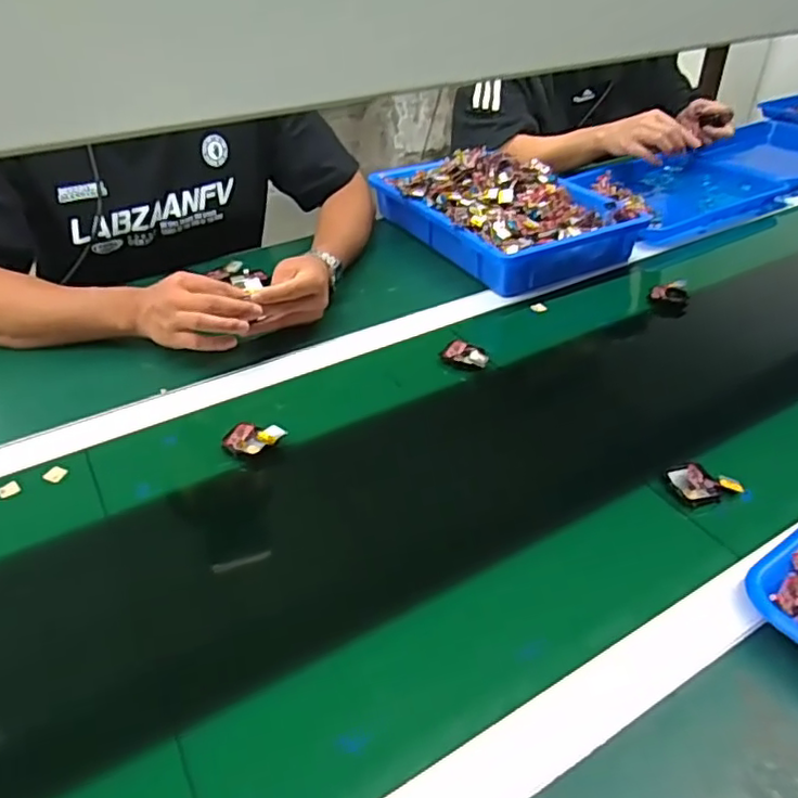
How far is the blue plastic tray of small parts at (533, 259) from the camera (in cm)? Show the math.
Edge pixels: (369, 182), (649, 224)
Physical span ≈ 41.3 cm
Span in pixels = √((649 − 369)² + (224 − 182)²) = 283 px
Focal length ≈ 640 px
Distance = focal length × physical span / span in pixels = 640 × 41.3 / 283 = 93.4 cm
